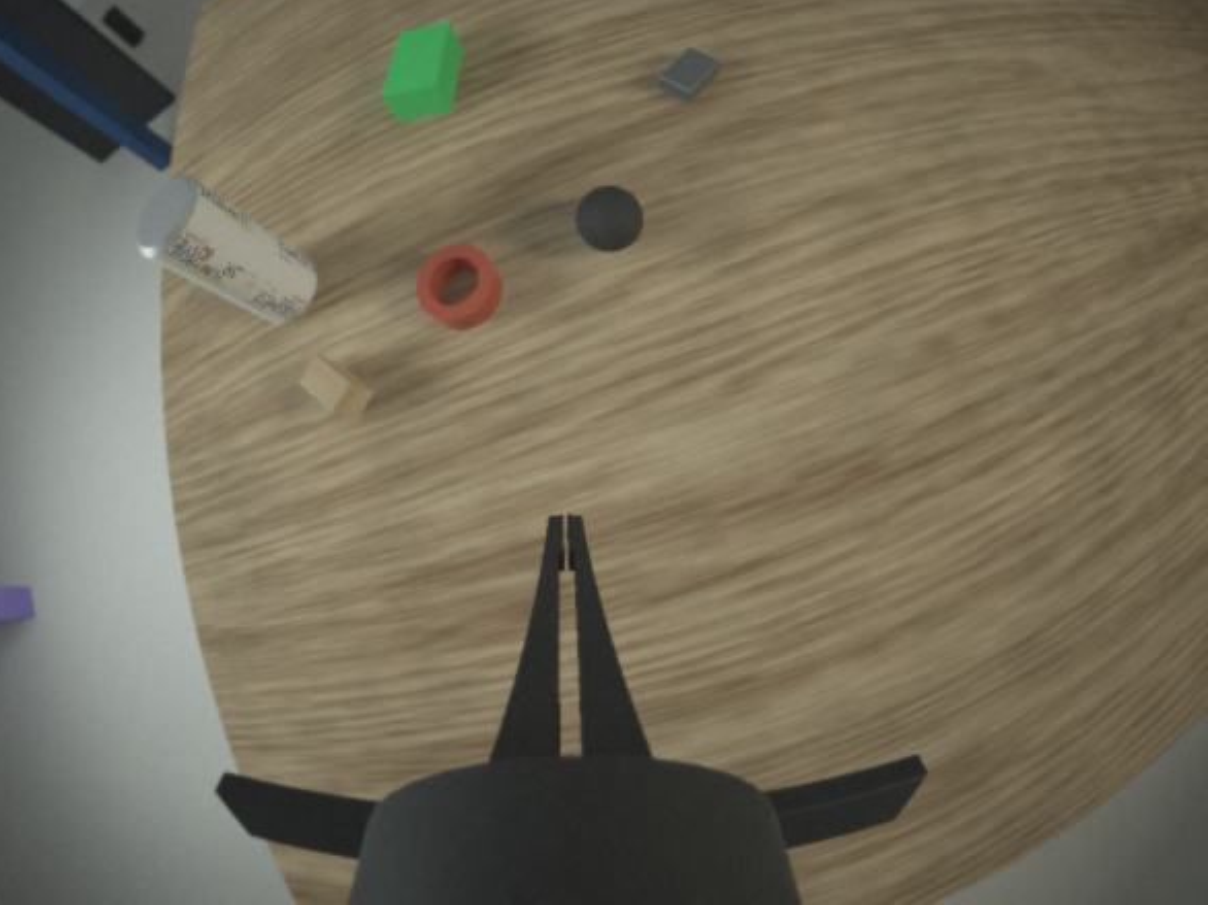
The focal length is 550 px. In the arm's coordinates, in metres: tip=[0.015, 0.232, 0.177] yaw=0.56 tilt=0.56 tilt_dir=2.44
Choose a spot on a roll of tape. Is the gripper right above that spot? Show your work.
Roll of tape: at (444, 273)
Spot straight below the gripper: (604, 519)
Error right in the picture: about -0.093 m
Error up in the picture: about 0.154 m
Picture right, in the arm's axes = (cos(yaw), sin(yaw)) = (cos(0.56), sin(0.56)) = (0.847, 0.531)
Picture up, in the arm's axes = (-sin(yaw), cos(yaw)) = (-0.531, 0.847)
Move = error right * picture right + error up * picture up = -0.093 * (0.847, 0.531) + 0.154 * (-0.531, 0.847) = (-0.161, 0.081) m
Target = tip + move = (0.015, 0.232) + (-0.161, 0.081) = (-0.146, 0.313) m
Distance to move = sqrt((-0.161)^2 + 0.081^2) = 0.180 m
Lined up (within 0.02 m)? 0.180 >= 0.02, so no
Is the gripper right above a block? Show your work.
Block: at (337, 388)
Spot straight below the gripper: (604, 519)
Error right in the picture: about -0.153 m
Error up in the picture: about 0.080 m
Picture right, in the arm's axes = (cos(yaw), sin(yaw)) = (cos(0.56), sin(0.56)) = (0.847, 0.531)
Picture up, in the arm's axes = (-sin(yaw), cos(yaw)) = (-0.531, 0.847)
Move = error right * picture right + error up * picture up = -0.153 * (0.847, 0.531) + 0.080 * (-0.531, 0.847) = (-0.172, -0.013) m
Target = tip + move = (0.015, 0.232) + (-0.172, -0.013) = (-0.157, 0.219) m
Distance to move = sqrt((-0.172)^2 + (-0.013)^2) = 0.172 m
Lined up (within 0.02 m)? 0.172 >= 0.02, so no
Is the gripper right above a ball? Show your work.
Ball: at (609, 219)
Spot straight below the gripper: (604, 519)
Error right in the picture: about 0.015 m
Error up in the picture: about 0.159 m
Picture right, in the arm's axes = (cos(yaw), sin(yaw)) = (cos(0.56), sin(0.56)) = (0.847, 0.531)
Picture up, in the arm's axes = (-sin(yaw), cos(yaw)) = (-0.531, 0.847)
Move = error right * picture right + error up * picture up = 0.015 * (0.847, 0.531) + 0.159 * (-0.531, 0.847) = (-0.072, 0.143) m
Target = tip + move = (0.015, 0.232) + (-0.072, 0.143) = (-0.057, 0.375) m
Distance to move = sqrt((-0.072)^2 + 0.143^2) = 0.160 m
Lined up (within 0.02 m)? 0.160 >= 0.02, so no
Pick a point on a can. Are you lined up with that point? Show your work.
Can: at (225, 250)
Spot straight below the gripper: (604, 519)
Error right in the picture: about -0.200 m
Error up in the picture: about 0.152 m
Picture right, in the arm's axes = (cos(yaw), sin(yaw)) = (cos(0.56), sin(0.56)) = (0.847, 0.531)
Picture up, in the arm's axes = (-sin(yaw), cos(yaw)) = (-0.531, 0.847)
Move = error right * picture right + error up * picture up = -0.200 * (0.847, 0.531) + 0.152 * (-0.531, 0.847) = (-0.250, 0.023) m
Target = tip + move = (0.015, 0.232) + (-0.250, 0.023) = (-0.235, 0.255) m
Distance to move = sqrt((-0.250)^2 + 0.023^2) = 0.251 m
Lined up (within 0.02 m)? 0.251 >= 0.02, so no
